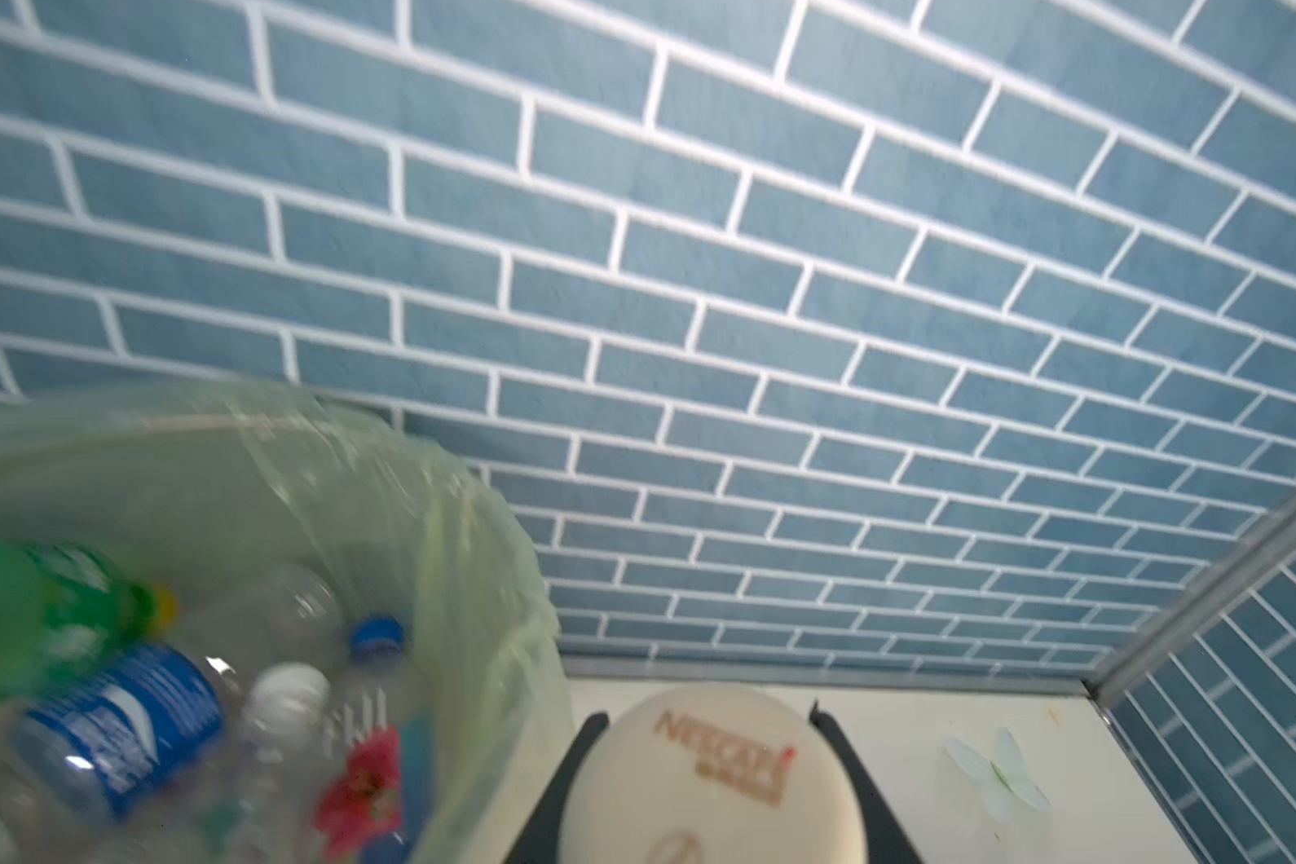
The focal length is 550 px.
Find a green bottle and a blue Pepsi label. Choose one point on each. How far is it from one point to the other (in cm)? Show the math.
Green bottle: pixel (72, 601), depth ≈ 24.1 cm
Blue Pepsi label: pixel (137, 719), depth ≈ 25.0 cm
Difference in the image plane ≈ 5.7 cm
Depth difference = 25.0 − 24.1 = 0.9 cm
Distance = √(difference in the image plane² + depth difference²) = √(5.7² + 0.9²) = 5.8 cm
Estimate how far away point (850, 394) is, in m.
0.436
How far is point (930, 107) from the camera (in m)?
0.322
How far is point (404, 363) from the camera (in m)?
0.370
